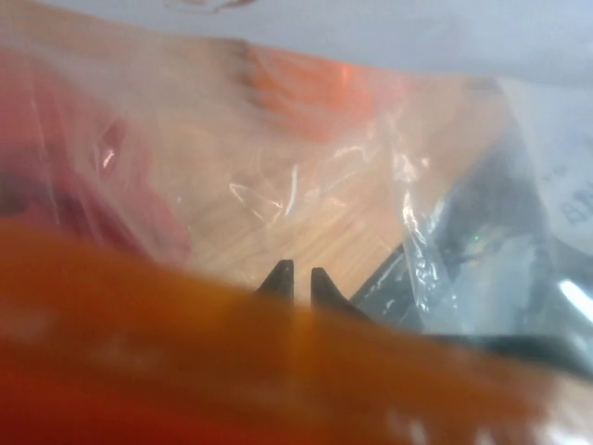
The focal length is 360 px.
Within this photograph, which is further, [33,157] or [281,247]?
[281,247]

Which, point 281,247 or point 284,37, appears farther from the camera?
point 281,247

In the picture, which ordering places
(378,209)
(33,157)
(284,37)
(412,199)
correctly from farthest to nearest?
(412,199) → (378,209) → (284,37) → (33,157)

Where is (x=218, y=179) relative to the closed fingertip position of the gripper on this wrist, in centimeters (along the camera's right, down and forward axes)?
(-4.1, -4.1, 3.0)

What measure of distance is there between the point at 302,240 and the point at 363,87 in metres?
0.110

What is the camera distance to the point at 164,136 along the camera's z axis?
155 millimetres

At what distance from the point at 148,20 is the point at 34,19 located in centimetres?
3.9

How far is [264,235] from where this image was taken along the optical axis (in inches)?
8.20

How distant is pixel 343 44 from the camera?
0.217 m

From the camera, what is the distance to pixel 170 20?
0.486 feet

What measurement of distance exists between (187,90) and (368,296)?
219mm

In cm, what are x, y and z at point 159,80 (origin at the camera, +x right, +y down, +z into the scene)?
(-5.9, -6.0, 14.9)

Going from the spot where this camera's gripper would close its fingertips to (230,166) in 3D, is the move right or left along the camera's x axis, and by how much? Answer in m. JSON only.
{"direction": "left", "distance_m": 0.036}

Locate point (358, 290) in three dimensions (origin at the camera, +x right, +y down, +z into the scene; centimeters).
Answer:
(4.6, 5.3, 29.5)

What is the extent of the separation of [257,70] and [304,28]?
0.140 ft

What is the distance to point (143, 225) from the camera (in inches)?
5.82

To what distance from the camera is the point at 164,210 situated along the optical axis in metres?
0.160

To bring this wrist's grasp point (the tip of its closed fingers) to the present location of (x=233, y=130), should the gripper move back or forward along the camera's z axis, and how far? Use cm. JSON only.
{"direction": "forward", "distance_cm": 3.1}

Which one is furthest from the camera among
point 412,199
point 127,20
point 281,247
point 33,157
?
point 412,199

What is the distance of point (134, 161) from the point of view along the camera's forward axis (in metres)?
0.145

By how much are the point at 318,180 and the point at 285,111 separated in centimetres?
5.0

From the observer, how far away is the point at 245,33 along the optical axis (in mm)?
175

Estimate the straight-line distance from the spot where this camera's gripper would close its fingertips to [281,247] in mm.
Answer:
72

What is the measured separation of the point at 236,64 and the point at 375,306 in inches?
9.03

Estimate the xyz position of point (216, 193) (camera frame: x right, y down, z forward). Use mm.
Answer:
(-43, -16, 180)

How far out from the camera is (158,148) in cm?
15.4

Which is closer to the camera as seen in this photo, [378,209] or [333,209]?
[333,209]
